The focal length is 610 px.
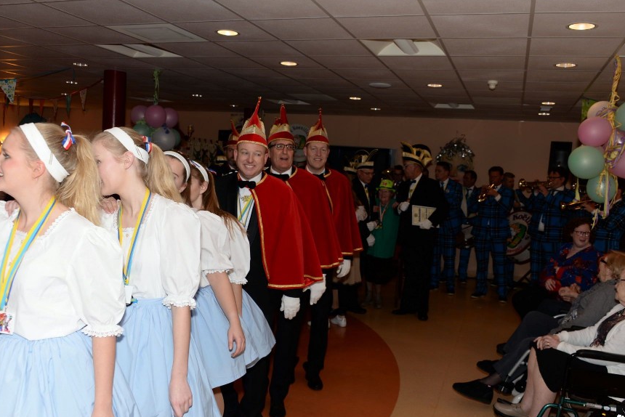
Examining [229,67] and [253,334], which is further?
[229,67]

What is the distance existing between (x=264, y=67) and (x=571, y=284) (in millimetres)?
4006

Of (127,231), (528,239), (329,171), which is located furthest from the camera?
(528,239)

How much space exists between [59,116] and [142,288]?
15.3m

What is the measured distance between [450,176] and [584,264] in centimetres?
430

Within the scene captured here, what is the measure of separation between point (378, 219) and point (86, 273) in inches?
229

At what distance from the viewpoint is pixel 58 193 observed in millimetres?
1890

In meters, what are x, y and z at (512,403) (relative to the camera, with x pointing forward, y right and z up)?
(4.07, 1.34, -1.31)

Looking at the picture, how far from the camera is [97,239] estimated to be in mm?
1830

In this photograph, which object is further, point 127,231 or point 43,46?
point 43,46

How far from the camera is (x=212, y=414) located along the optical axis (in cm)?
236

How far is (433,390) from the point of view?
472 cm

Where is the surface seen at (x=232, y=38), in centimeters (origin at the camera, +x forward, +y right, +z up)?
(550, -72, 152)

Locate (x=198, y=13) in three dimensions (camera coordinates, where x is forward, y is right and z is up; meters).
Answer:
(4.69, -0.86, 1.48)

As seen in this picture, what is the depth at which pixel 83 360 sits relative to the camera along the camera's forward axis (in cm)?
183

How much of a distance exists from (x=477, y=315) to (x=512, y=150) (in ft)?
15.6

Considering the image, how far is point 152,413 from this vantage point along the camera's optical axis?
217 centimetres

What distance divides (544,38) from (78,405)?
4195 mm

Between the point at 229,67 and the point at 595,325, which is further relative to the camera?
the point at 229,67

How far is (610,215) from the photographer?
23.7 feet

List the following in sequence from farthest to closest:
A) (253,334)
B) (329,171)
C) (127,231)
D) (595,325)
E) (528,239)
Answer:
(528,239)
(329,171)
(595,325)
(253,334)
(127,231)

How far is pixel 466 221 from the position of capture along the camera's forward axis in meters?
9.50

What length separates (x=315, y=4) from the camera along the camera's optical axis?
422cm
